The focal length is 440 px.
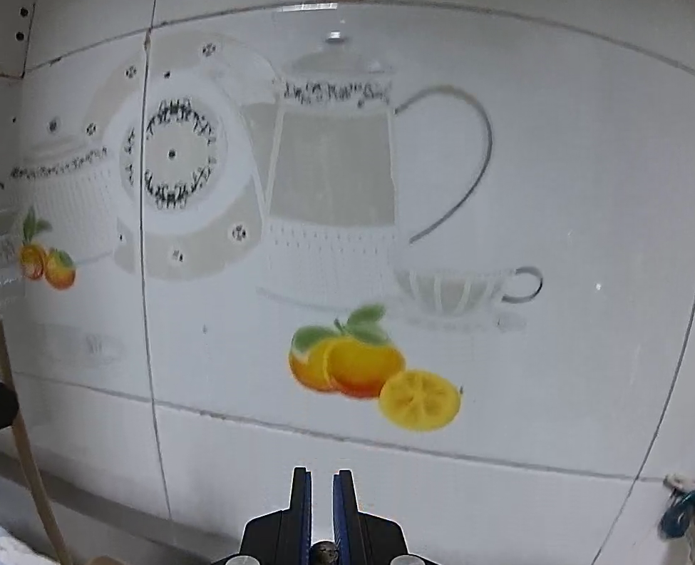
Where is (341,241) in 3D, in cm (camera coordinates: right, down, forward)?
(-0.3, -2.1, 22.7)

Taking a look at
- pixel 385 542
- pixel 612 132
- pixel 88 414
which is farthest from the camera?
pixel 88 414

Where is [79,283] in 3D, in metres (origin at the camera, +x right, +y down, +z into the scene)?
(-0.183, -0.007, 0.264)

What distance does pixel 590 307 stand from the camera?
207 millimetres

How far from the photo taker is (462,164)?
20.8 cm

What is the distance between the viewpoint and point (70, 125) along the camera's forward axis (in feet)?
0.796

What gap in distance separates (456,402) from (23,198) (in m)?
0.331

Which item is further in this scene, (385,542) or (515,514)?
(515,514)

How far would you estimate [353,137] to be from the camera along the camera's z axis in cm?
21.6

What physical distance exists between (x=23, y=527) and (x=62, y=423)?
0.162m

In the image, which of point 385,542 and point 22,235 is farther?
point 22,235

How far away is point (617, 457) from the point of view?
21.7 centimetres

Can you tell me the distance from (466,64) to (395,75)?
0.120ft

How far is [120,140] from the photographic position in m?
0.238

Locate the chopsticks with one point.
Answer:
(27, 452)

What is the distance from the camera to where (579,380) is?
0.215 m

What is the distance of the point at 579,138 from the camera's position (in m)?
0.193

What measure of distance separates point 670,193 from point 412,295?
15.8 cm
